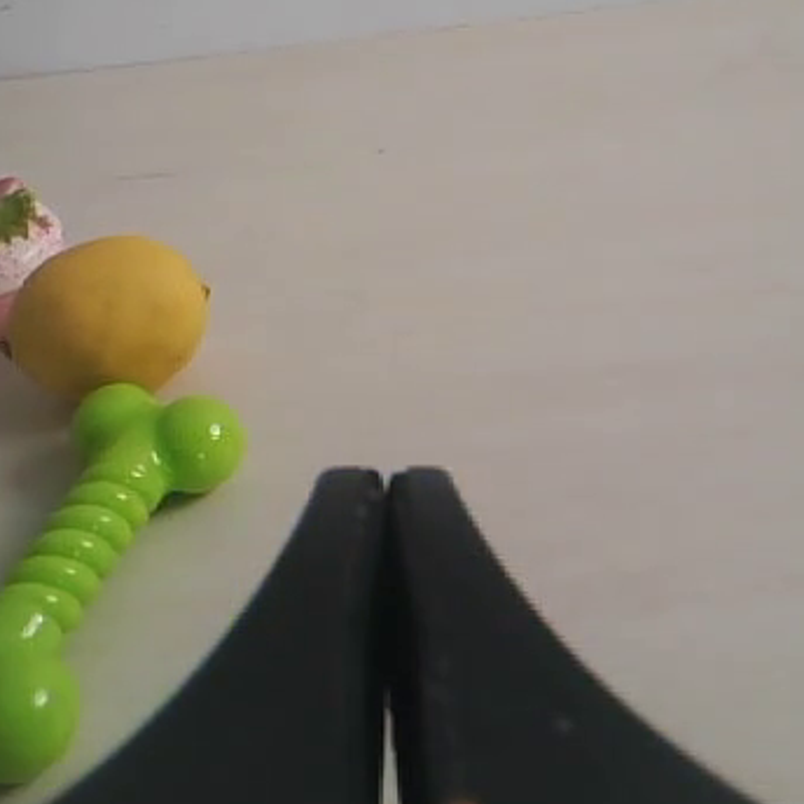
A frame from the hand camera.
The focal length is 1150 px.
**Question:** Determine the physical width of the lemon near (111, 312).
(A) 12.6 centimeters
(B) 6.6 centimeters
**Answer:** (B) 6.6 centimeters

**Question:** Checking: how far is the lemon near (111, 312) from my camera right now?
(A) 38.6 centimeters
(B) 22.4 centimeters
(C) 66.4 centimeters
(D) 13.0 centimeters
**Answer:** (A) 38.6 centimeters

